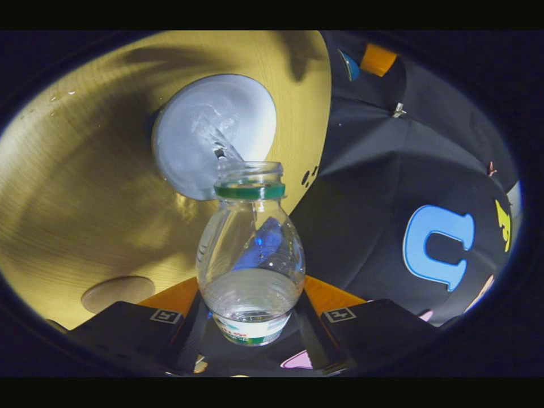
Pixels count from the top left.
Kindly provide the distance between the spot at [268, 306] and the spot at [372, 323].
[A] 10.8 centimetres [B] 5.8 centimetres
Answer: B
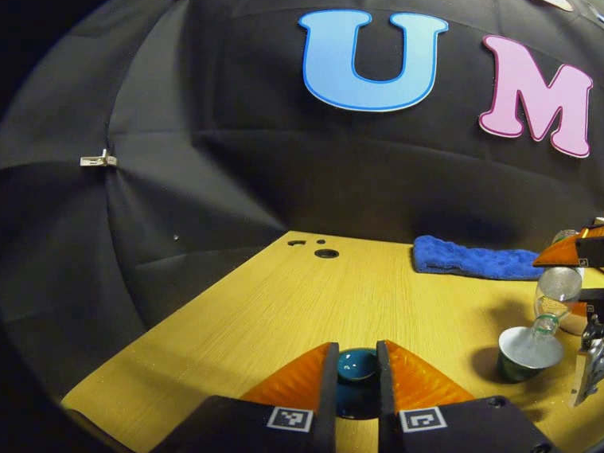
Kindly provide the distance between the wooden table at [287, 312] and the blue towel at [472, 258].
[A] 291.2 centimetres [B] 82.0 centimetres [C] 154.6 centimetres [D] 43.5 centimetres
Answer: D
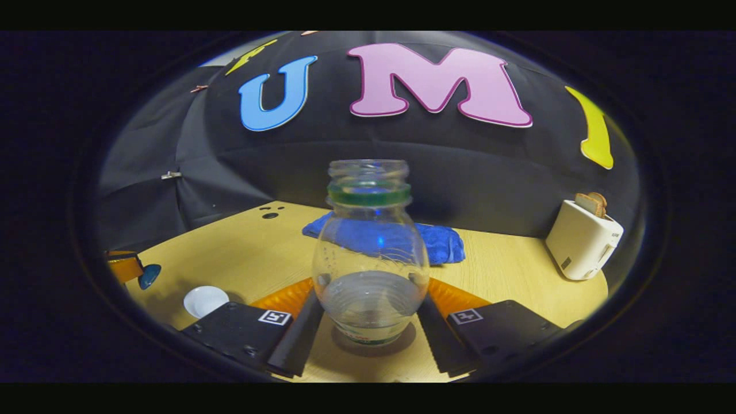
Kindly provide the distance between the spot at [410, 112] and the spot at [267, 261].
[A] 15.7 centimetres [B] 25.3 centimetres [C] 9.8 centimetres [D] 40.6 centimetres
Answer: D
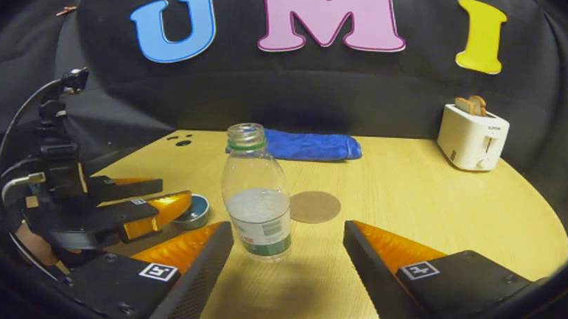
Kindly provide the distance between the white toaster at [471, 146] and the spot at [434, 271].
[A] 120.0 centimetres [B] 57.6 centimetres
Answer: B
